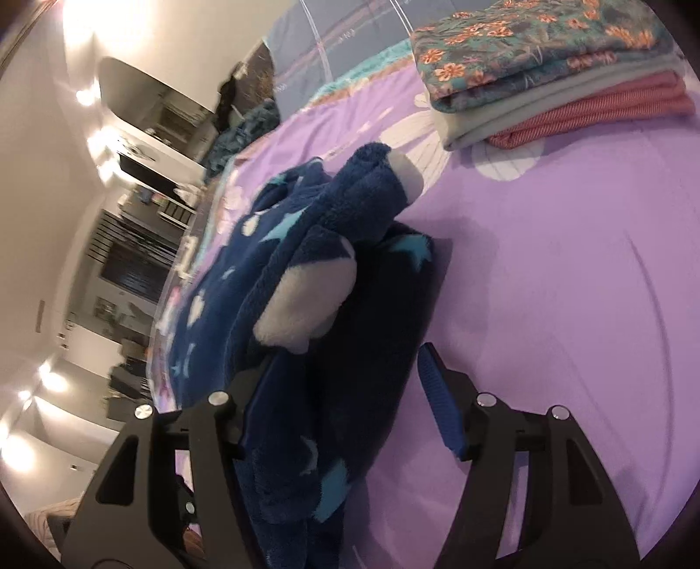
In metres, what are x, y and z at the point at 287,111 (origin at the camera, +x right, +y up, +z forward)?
(-0.228, 0.601, 0.822)

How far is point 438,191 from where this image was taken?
15.3cm

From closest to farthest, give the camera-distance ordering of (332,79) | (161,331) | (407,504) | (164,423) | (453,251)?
(164,423) → (407,504) → (453,251) → (332,79) → (161,331)

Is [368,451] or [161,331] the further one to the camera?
[161,331]

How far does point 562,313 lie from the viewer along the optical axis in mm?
80

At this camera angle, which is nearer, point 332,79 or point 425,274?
point 425,274

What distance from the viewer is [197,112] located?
108.85 inches

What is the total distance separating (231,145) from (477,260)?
1247mm

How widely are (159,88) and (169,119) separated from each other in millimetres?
543

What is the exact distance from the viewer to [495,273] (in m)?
0.11

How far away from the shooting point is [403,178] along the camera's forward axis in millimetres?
107

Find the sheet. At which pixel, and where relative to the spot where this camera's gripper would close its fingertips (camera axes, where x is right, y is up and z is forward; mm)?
(547, 262), offset (82, 43, -37)

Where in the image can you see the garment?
(245,279)

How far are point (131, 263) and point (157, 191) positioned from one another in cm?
144.7

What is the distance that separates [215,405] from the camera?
70 mm

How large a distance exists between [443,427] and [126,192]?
500.3 centimetres

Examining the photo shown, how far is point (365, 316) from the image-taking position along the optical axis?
4.80 inches

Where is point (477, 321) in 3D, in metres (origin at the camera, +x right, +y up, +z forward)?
(0.054, -0.018, 0.106)

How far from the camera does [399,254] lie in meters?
0.13
